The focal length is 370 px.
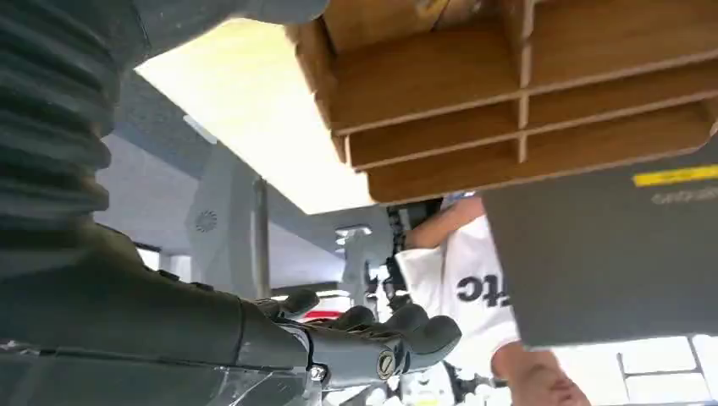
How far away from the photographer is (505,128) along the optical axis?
20.6cm

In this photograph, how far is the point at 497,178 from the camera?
22.8 centimetres

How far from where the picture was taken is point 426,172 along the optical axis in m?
0.242

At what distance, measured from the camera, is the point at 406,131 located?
0.727ft

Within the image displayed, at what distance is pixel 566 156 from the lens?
0.222 meters

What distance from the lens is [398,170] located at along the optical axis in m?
0.247

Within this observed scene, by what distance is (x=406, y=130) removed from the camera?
0.727 ft
